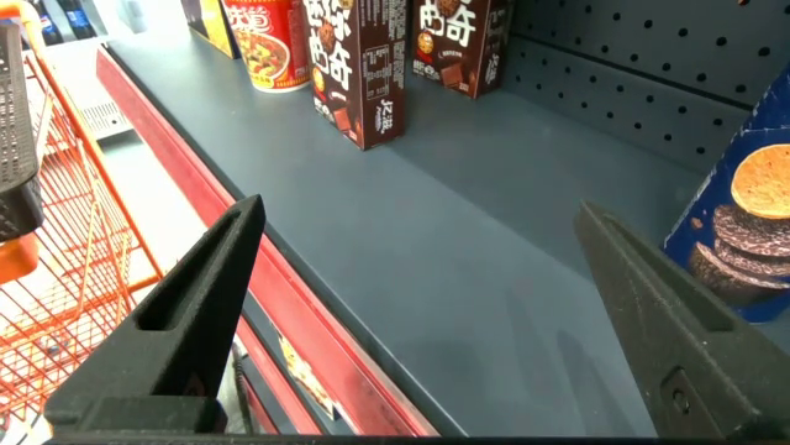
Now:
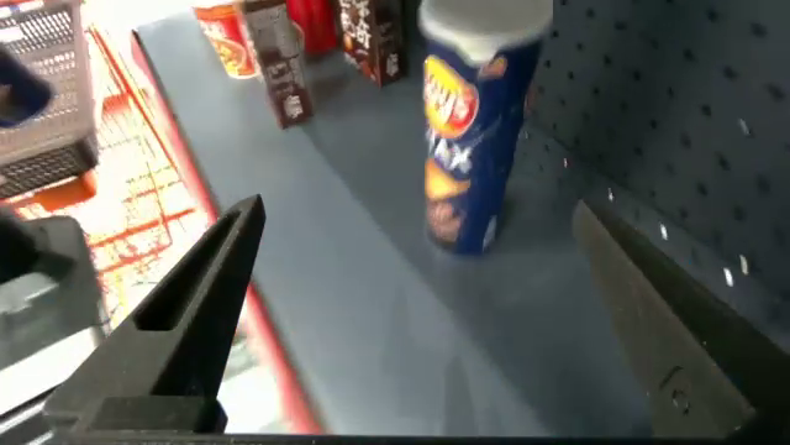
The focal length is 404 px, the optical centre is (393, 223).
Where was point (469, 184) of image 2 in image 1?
out of view
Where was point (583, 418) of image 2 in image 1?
out of view
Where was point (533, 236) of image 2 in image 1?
hidden
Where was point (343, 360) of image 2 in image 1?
out of view
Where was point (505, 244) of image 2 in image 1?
hidden
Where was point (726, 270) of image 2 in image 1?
out of view
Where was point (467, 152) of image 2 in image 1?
out of view
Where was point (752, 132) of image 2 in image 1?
out of view
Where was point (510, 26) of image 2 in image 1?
out of view
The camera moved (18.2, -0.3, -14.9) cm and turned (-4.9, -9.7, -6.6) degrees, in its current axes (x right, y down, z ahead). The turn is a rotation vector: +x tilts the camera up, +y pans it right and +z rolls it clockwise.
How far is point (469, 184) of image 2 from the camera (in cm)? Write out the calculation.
Match in image 1: out of view, so can't triangulate
Estimated depth: about 29.6 cm
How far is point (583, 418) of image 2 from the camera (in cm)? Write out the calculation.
Match in image 1: out of view, so can't triangulate
Estimated depth: about 28.7 cm
